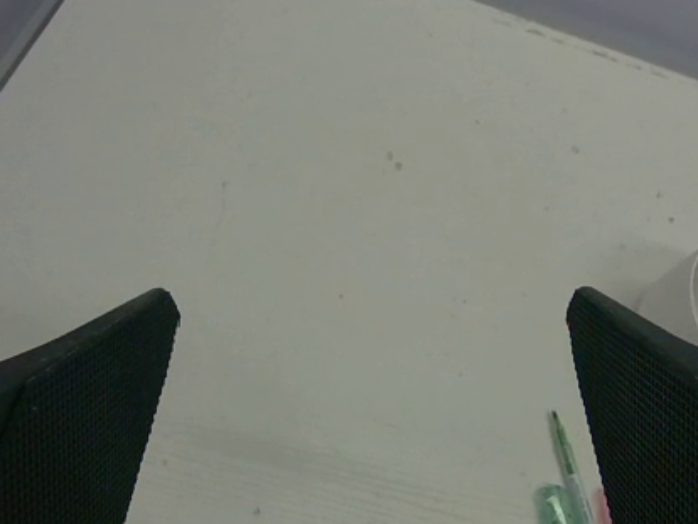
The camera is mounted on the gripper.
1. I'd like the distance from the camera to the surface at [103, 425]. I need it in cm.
That's 12.1 cm.
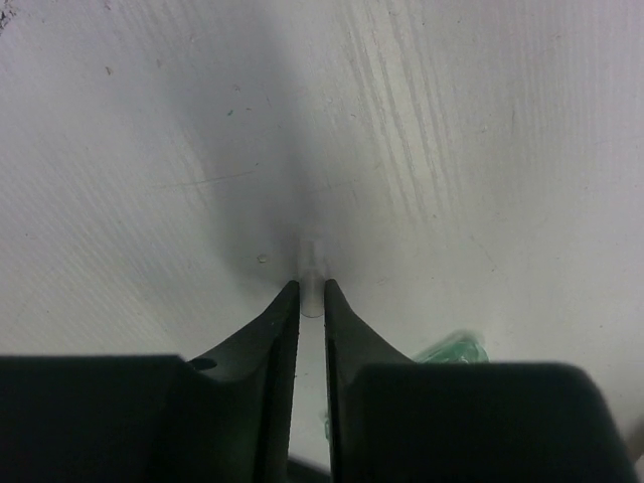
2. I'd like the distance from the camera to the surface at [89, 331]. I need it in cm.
That's 15.3 cm.
